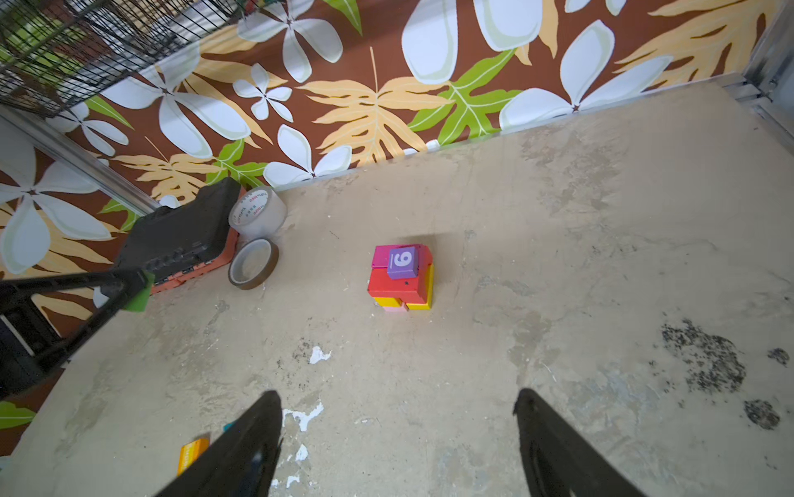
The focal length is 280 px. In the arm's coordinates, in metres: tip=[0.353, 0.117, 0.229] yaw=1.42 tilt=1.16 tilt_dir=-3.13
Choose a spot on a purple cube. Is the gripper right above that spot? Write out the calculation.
Purple cube: pixel (402, 261)
Where the gripper would land: (475, 451)
Offset right in the picture ≈ -0.040 m
Offset up in the picture ≈ 0.154 m
Picture right, in the arm's axes = (cos(yaw), sin(yaw)) = (cos(1.42), sin(1.42)) = (0.150, 0.989)
Picture up, in the arm's axes = (-sin(yaw), cos(yaw)) = (-0.989, 0.150)
Move = offset right × picture right + offset up × picture up = -0.040 × (0.150, 0.989) + 0.154 × (-0.989, 0.150) = (-0.158, -0.016) m
Goal = tip + move = (0.353, 0.117) + (-0.158, -0.016) = (0.195, 0.101) m
Distance to move = √((-0.158)² + (-0.016)²) = 0.159 m
Lined up (within 0.02 m)? 0.159 ≥ 0.02, so no
